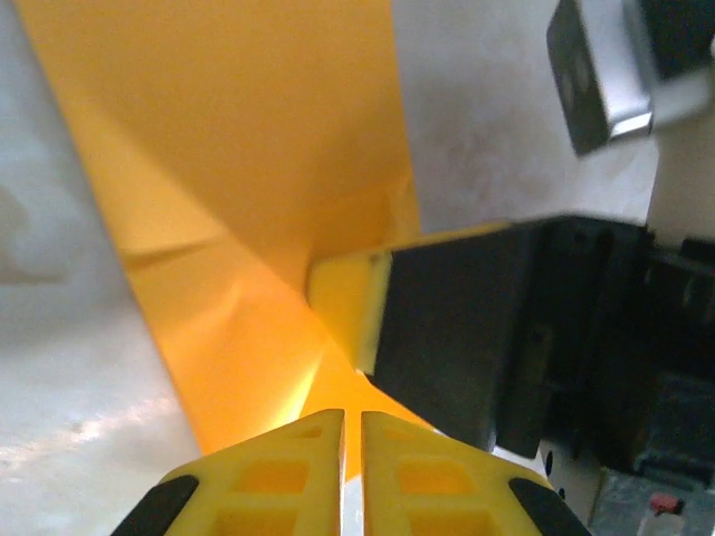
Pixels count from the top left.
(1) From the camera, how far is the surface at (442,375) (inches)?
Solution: 4.3
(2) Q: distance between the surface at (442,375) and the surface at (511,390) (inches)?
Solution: 0.7
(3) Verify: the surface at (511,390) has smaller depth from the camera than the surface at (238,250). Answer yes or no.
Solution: Yes.
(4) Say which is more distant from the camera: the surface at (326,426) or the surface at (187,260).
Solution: surface at (187,260)
